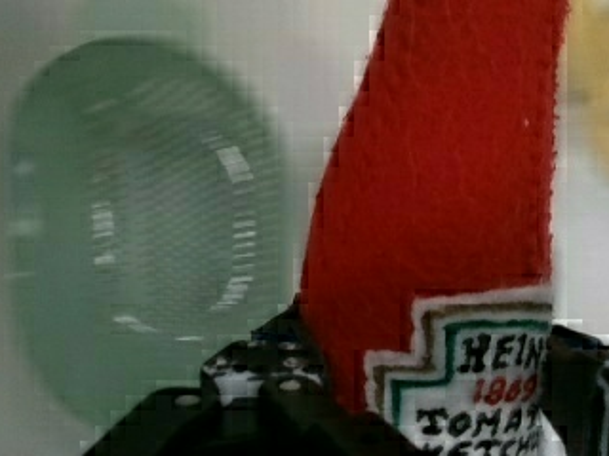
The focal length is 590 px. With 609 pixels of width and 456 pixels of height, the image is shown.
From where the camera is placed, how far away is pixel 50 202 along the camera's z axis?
37.7cm

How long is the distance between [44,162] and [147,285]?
10.3 cm

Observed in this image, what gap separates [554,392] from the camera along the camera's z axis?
13.7 cm

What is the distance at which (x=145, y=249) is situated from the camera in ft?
1.255

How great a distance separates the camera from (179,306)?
382 mm

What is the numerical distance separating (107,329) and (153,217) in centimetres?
7.8

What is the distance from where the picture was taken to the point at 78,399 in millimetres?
374

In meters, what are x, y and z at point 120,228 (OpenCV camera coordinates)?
(-0.120, 0.001, 0.382)

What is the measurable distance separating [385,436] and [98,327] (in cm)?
32.7

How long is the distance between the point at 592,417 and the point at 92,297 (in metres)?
0.323

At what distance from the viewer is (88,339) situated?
377 mm

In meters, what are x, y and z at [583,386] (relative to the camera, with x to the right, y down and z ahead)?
(0.059, 0.034, 0.127)

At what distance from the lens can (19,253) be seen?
0.378 m

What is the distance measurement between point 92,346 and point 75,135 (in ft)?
0.447

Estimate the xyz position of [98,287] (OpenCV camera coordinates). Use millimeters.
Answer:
(-134, 39, 379)

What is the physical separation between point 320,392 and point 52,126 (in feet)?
1.068

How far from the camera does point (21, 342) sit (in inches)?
14.75

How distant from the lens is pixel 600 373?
0.121 metres
